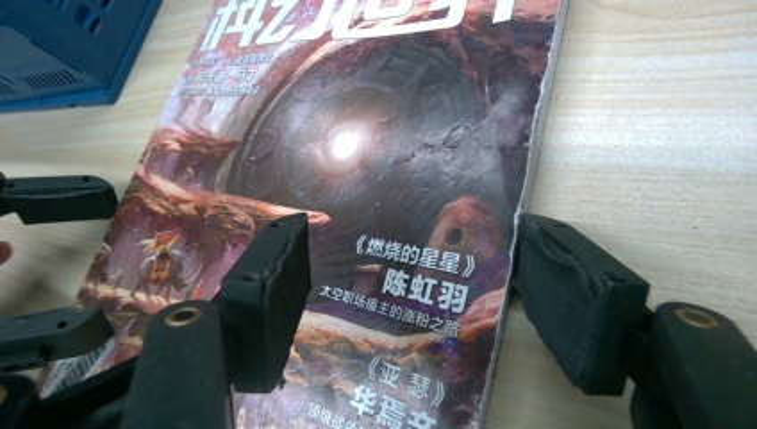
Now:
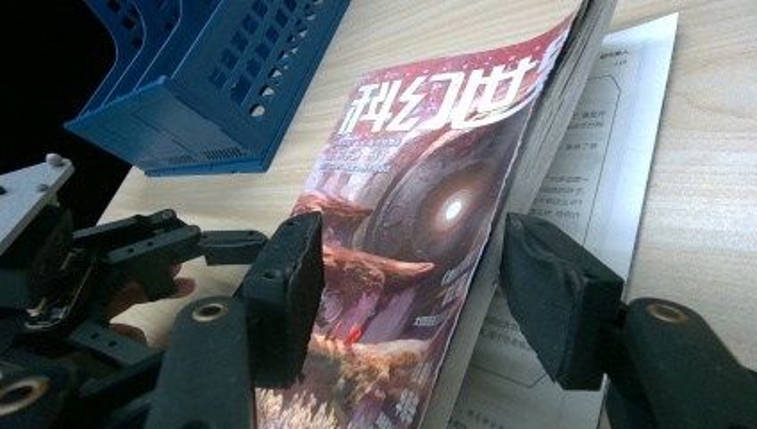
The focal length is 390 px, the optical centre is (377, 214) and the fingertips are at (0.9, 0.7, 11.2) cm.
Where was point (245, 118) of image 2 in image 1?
[71, 30]
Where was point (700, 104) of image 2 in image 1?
[604, 3]
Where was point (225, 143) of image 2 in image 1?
[48, 64]
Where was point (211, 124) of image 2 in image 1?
[17, 34]
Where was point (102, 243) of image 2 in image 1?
out of view
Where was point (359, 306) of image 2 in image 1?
[224, 261]
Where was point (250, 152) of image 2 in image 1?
[88, 78]
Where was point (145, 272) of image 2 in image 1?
out of view
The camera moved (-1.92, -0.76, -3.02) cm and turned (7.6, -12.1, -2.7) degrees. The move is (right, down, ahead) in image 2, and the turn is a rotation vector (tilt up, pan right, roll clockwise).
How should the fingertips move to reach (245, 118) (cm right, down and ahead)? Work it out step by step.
In image 1: (71, 30)
Lens distortion: small
Without the rotation = (71, 30) rotated by (-7.6, 12.1, 2.7) degrees = (203, 98)
Disparity in x = 203 − 245 = -42 px
Pixels from centre = 203 − 377 = -174 px
Depth = (focal length × move right − pixels from centre × move ahead) ÷ disparity = (390 × (-1.92) − (-174) × (-3.02)) ÷ (-42) = (-748.8 − 525.48) ÷ (-42) = -1274.28 ÷ (-42) = 30.3 cm
Right of the camera = (x − centre x) × depth ÷ focal length = (245 − 377) × 30.3 ÷ 390 = -10.3 cm
Down from the camera = (y − centre y) × depth ÷ focal length = (118 − 214) × 30.3 ÷ 390 = -7.5 cm
Offset = (right, down, depth) − fingertips = (-10.3, -7.5, 30.3) − (0.9, 0.7, 11.2) = (-11.2, -8.2, 19.1) cm
Between the fingers? no
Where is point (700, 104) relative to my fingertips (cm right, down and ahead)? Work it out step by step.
In image 1: (604, 3)
Lens distortion: small
Without the rotation = (604, 3) rotated by (-7.6, 12.1, 2.7) degrees = (721, 52)
Disparity in y = 52 − 104 = -52 px
Pixels from centre = 52 − 214 = -162 px
Depth = (focal length × move down − pixels from centre × move ahead) ÷ disparity = (390 × (-0.76) − (-162) × (-3.02)) ÷ (-52) = (-296.4 − 489.24) ÷ (-52) = -785.64 ÷ (-52) = 15.1 cm
Right of the camera ≈ 12.7 cm
Down from the camera ≈ -4.3 cm
Offset = (right, down, depth) − fingertips = (12.7, -4.3, 15.1) − (0.9, 0.7, 11.2) = (11.8, -5.0, 3.9) cm
Between the fingers? no
